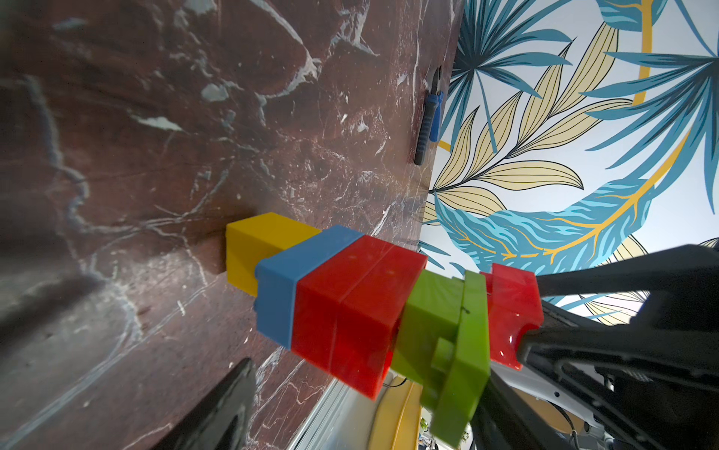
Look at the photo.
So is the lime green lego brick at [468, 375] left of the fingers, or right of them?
Looks like right.
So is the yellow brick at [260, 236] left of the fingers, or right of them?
Looks like left.
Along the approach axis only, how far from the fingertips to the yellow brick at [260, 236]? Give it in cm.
4.7 cm.
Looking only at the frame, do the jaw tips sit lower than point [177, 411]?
No.
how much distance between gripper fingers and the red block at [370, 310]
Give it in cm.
About 2.4 cm.
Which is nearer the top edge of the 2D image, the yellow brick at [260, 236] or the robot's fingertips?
The yellow brick at [260, 236] is nearer the top of the 2D image than the robot's fingertips.
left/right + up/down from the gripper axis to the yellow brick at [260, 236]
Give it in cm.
Move the gripper 4.9 cm left and 2.6 cm up.
